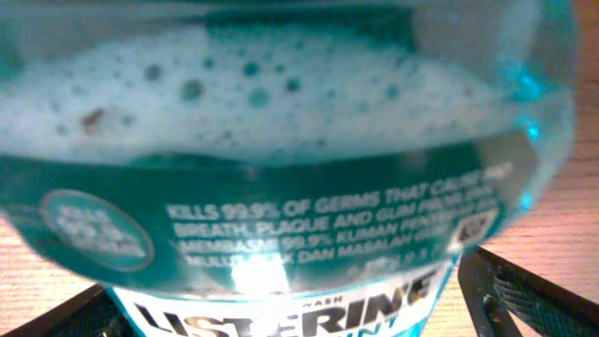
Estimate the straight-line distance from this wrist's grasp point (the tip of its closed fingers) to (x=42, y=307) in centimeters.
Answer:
8.9

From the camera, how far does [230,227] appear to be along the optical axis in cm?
4.9

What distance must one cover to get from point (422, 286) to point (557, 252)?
0.240ft

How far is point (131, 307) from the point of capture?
0.206 feet

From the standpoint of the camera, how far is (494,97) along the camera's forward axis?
0.065 metres

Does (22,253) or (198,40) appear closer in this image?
(198,40)

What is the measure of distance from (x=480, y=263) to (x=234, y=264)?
0.067m

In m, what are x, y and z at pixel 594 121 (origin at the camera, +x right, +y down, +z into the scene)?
(0.072, -0.011, 0.073)

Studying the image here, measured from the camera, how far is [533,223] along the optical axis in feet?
0.305

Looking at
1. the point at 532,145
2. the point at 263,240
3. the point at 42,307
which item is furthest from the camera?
the point at 42,307

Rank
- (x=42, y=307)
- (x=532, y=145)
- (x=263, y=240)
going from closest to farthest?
1. (x=263, y=240)
2. (x=532, y=145)
3. (x=42, y=307)

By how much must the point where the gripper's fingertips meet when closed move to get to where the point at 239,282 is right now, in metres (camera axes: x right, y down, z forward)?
(-0.010, -0.015, -0.043)

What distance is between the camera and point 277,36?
0.055m

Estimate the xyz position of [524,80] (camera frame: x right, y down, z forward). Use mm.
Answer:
(51, -19, 67)

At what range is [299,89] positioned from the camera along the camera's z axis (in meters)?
0.056

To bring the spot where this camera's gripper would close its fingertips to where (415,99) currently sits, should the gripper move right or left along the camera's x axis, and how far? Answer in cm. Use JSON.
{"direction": "right", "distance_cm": 2.3}

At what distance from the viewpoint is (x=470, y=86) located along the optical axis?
0.062 meters

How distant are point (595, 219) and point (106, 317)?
5.50 inches

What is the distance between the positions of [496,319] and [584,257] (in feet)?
0.179

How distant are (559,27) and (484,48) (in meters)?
0.015

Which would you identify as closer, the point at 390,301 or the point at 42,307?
the point at 390,301

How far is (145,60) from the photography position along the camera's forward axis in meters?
0.056

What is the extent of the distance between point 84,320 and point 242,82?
0.195 ft

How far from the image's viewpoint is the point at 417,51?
0.192ft

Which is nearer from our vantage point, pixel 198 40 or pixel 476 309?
pixel 198 40

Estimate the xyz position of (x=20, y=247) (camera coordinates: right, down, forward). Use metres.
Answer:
(-0.080, 0.023, 0.087)
